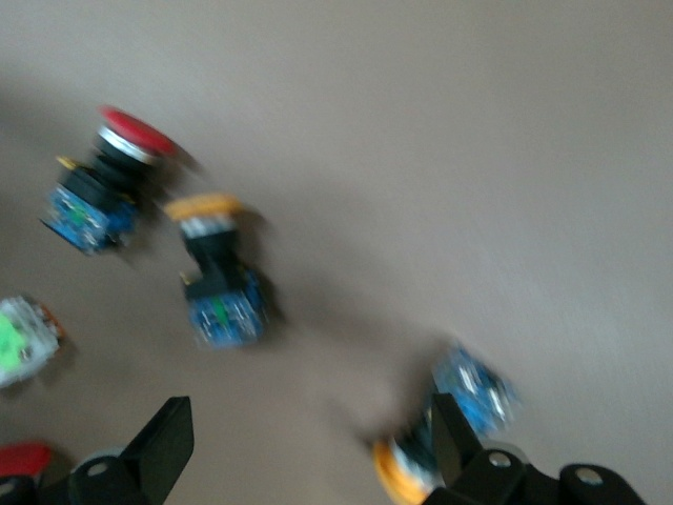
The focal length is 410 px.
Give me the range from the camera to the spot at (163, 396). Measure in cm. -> 24.6 cm.
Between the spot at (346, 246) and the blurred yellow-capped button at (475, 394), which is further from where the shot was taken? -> The spot at (346, 246).
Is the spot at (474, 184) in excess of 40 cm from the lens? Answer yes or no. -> No.
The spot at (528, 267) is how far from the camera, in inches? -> 8.8 in.
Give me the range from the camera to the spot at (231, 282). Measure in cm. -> 21.3 cm.
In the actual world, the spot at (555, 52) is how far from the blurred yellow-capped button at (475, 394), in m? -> 0.187 m.
